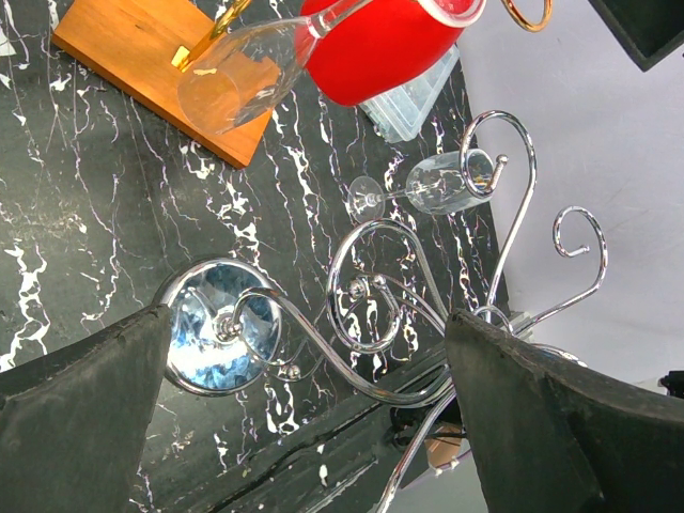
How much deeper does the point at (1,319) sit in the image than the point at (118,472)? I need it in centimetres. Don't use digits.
twenty-five centimetres

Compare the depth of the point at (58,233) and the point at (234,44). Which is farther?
the point at (58,233)

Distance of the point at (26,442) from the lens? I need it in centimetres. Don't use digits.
seven centimetres

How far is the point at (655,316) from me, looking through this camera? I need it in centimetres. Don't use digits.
seventy-three centimetres

